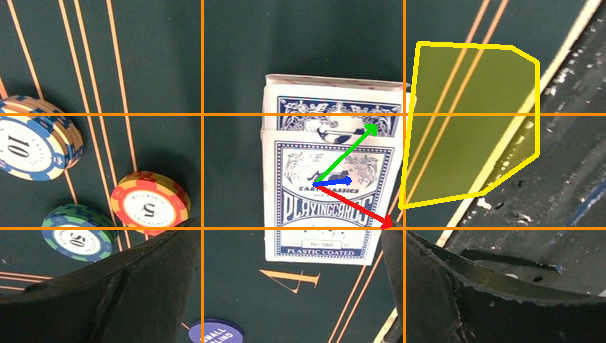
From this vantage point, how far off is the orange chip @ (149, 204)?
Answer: 16.0 centimeters.
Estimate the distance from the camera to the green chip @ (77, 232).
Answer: 18.2 centimeters.
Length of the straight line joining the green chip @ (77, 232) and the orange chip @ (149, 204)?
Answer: 6.3 centimeters.
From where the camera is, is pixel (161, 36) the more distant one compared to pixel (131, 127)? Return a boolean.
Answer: False
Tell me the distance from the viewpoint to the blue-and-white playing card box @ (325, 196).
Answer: 15.7 centimeters.
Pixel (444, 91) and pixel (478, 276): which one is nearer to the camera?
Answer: Pixel (478, 276).
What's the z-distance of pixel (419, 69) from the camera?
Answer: 13.9 centimeters.
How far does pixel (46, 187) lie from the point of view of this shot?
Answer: 18.0 centimeters.
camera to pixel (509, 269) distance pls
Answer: 20.5 centimeters.
